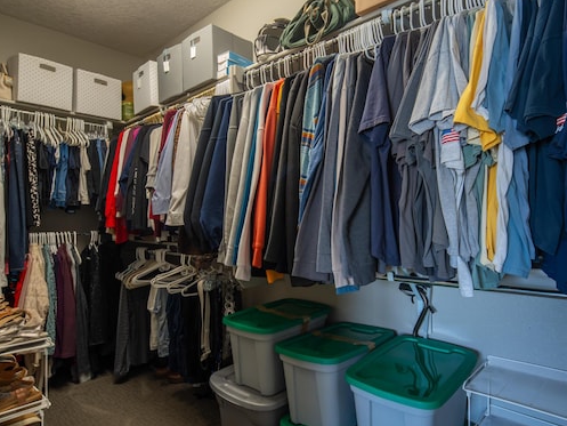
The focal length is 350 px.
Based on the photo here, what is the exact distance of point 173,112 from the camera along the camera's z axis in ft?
6.59

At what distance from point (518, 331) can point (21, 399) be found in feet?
6.80

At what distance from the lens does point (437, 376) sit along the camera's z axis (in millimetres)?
1230

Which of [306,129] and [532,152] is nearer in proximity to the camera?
[532,152]

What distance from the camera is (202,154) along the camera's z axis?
163 centimetres

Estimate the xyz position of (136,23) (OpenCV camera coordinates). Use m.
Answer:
(-1.24, -1.60, 3.06)

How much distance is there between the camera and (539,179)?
33.0 inches

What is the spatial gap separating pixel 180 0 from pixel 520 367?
3113 millimetres

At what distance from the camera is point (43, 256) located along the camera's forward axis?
268 cm

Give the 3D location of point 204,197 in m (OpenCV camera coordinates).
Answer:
(-0.33, -0.07, 1.52)

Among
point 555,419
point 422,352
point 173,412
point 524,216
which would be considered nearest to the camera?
point 524,216

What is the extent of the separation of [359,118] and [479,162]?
387mm

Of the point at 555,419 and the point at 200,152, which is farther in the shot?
the point at 200,152

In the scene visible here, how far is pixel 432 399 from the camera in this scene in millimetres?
1072

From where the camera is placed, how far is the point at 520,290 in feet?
3.81

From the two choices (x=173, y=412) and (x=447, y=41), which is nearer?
(x=447, y=41)

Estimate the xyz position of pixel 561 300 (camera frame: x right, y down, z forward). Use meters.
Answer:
(0.98, 0.31, 1.19)

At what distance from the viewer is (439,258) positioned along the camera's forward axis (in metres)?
0.96

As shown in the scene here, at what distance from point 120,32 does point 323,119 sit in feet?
9.37

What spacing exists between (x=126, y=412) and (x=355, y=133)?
2.26 meters

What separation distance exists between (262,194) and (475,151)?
28.6 inches

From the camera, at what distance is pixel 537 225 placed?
32.2 inches

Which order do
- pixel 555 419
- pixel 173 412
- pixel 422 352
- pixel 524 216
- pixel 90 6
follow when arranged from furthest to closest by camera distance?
pixel 90 6 → pixel 173 412 → pixel 422 352 → pixel 555 419 → pixel 524 216
